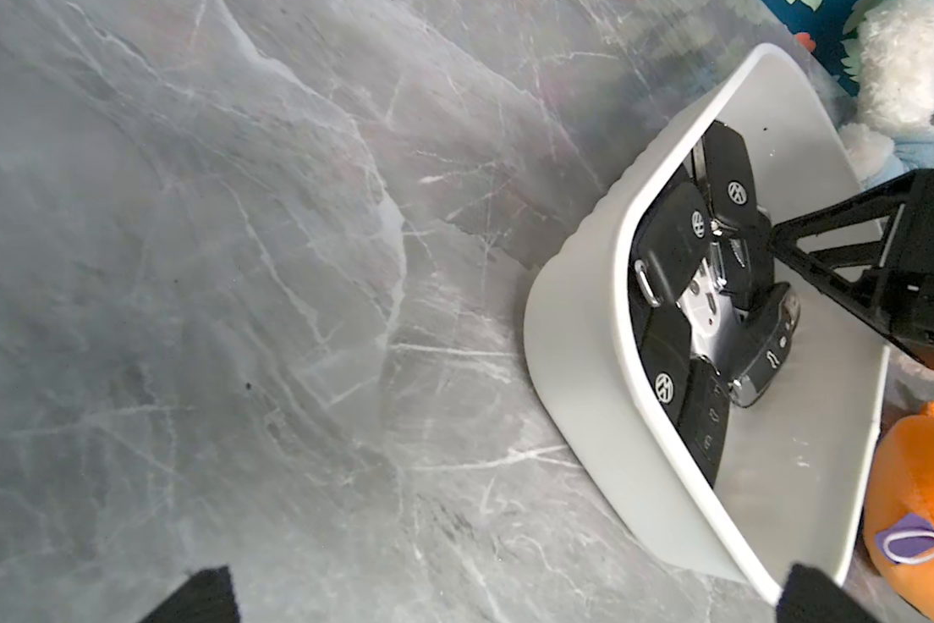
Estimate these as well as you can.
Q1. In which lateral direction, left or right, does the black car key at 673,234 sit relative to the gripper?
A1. Right

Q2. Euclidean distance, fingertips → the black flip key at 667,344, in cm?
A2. Approximately 17.5 centimetres

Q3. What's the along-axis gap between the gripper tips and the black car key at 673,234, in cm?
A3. Approximately 17.3 centimetres

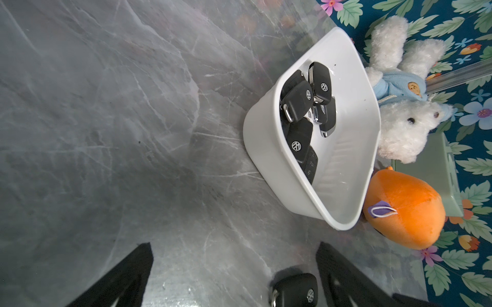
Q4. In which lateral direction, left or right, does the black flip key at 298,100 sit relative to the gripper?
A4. Right

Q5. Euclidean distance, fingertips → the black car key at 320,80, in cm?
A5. Approximately 25.4 centimetres

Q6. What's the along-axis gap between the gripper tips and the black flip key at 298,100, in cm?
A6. Approximately 15.3 centimetres

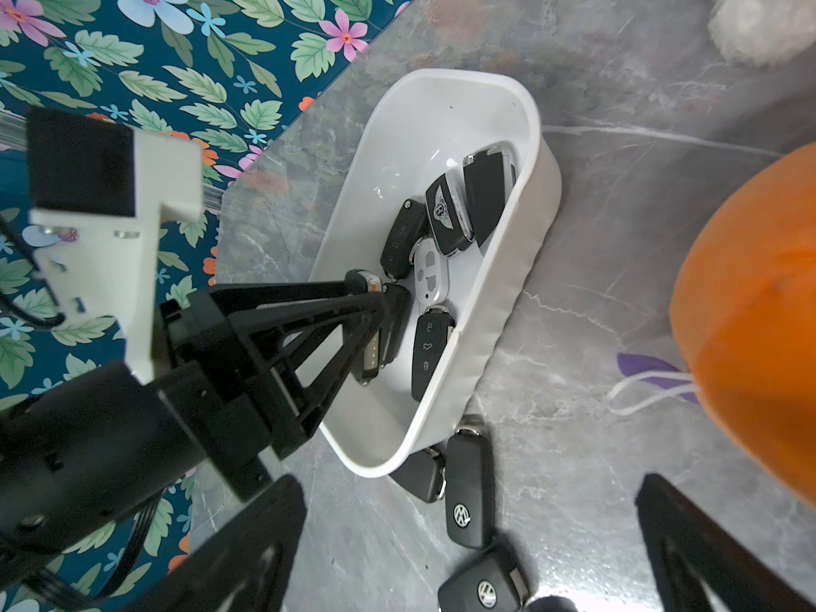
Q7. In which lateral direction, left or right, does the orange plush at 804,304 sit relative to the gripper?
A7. Right

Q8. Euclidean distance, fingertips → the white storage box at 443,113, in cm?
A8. Approximately 25.1 centimetres

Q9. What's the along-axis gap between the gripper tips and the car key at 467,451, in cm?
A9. Approximately 10.1 centimetres

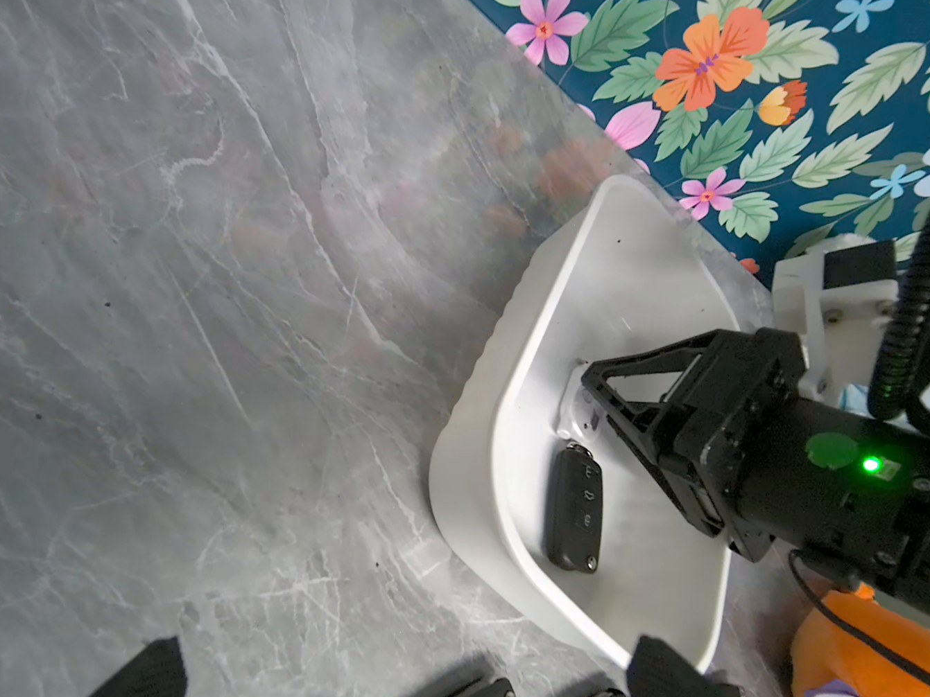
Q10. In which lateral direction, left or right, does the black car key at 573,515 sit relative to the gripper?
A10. Right

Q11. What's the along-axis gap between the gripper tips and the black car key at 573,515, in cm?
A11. Approximately 14.1 centimetres

